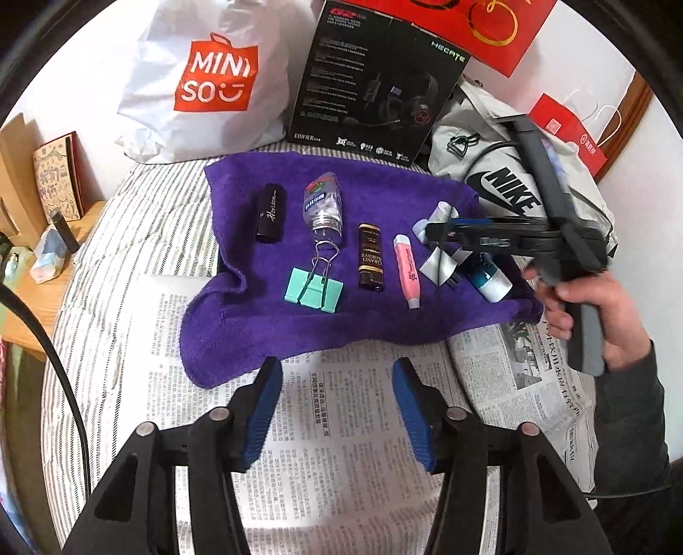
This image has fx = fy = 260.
Pixel <265, 470> sits 0.140 m from the camera.
From where the picture was taken, pixel <290, 486> is about 0.137 m away.
Ranking pixel <237, 349> and pixel <456, 361> by depth, the farther comes out as pixel <456, 361>.
The estimated depth of pixel <170, 206> from the camera is 0.230 m.
Measured from the camera, the farther of pixel <381, 253> and pixel <191, 275> is pixel <381, 253>.
The distance separating pixel <191, 275> and pixel <381, 253> is roughly 0.175 m.
The distance of pixel <290, 486> from pixel <456, 361> is about 0.179 m.
